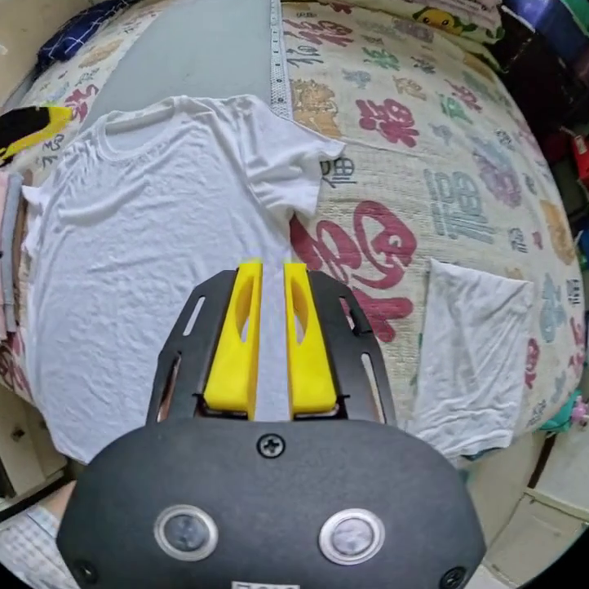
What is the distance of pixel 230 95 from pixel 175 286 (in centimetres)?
41.6

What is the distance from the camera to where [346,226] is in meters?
0.37

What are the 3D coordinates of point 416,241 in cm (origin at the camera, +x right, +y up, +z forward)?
(22.2, 9.1, 37.6)

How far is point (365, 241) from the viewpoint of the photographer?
370 millimetres

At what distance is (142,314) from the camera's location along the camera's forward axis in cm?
31.5

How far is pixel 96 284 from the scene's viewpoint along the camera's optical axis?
0.31 meters

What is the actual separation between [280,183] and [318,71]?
36.1 centimetres

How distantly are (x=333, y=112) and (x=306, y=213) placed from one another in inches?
10.06

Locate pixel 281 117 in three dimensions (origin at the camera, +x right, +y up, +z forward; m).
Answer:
(-0.018, 0.350, 0.368)

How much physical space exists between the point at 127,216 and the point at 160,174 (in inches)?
3.81

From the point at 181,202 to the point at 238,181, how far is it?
0.10 metres

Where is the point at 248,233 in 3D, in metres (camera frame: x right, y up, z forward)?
(-0.071, 0.094, 0.340)

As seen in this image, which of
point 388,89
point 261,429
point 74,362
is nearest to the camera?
point 261,429

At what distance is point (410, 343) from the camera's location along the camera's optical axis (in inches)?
14.28

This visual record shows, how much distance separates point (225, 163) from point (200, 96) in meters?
0.22

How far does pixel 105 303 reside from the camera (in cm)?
30.9

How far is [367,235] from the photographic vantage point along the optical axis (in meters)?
0.37

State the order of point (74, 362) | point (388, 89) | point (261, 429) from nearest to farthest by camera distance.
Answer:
point (261, 429), point (74, 362), point (388, 89)

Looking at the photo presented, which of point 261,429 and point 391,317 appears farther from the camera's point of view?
point 391,317

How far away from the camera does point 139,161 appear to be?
0.33 metres

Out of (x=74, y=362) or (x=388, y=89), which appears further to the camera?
(x=388, y=89)

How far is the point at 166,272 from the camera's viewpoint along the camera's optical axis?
323 mm
